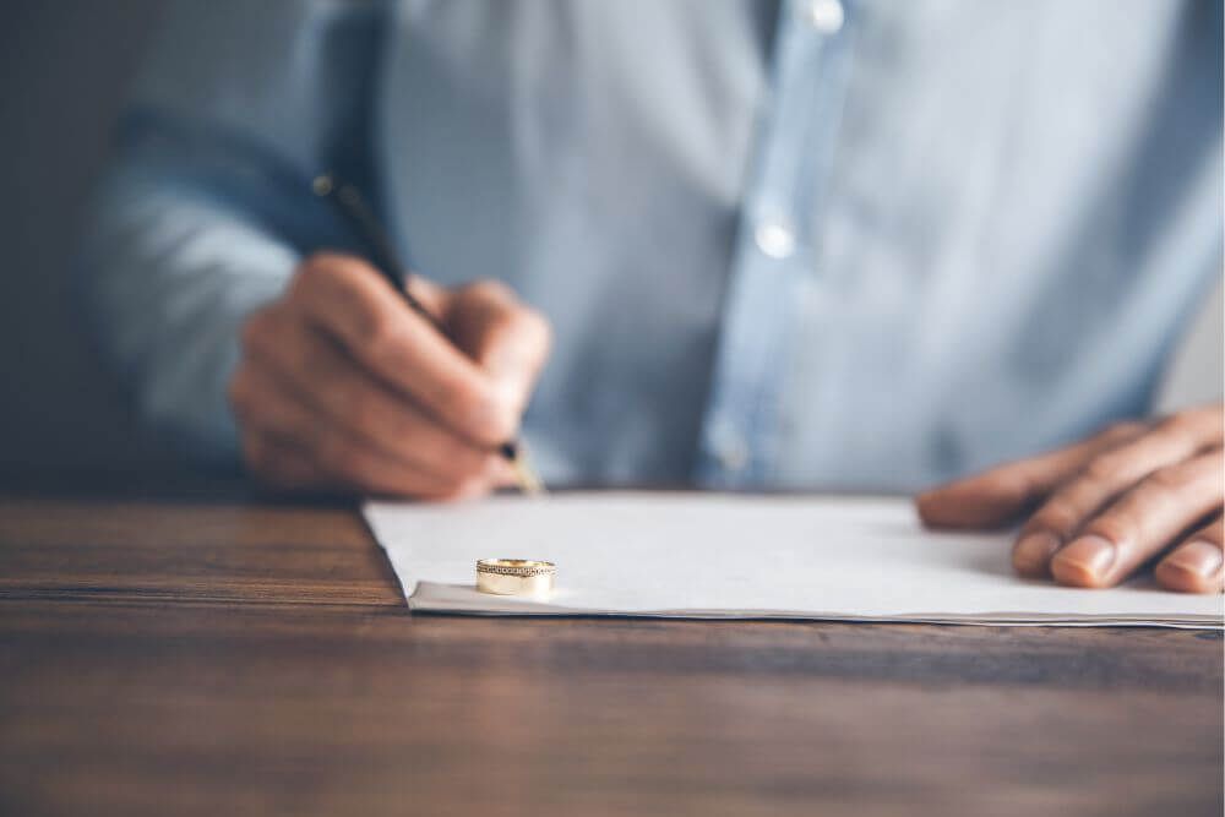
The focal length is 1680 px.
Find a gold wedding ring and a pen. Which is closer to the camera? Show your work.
Gold wedding ring: at (515, 577), depth ≈ 41.7 cm
Pen: at (399, 283), depth ≈ 59.6 cm
Depths: 41.7 < 59.6
Closer to the camera: gold wedding ring
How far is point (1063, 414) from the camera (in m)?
0.799
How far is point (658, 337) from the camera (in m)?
0.771
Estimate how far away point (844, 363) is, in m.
0.771
